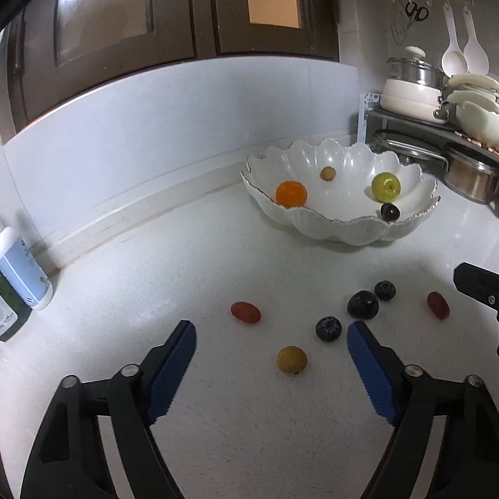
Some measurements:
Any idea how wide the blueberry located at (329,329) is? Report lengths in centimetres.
approximately 2.2 cm

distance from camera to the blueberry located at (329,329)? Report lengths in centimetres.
approximately 18.6 cm

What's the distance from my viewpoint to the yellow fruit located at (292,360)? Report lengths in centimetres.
approximately 16.3 cm

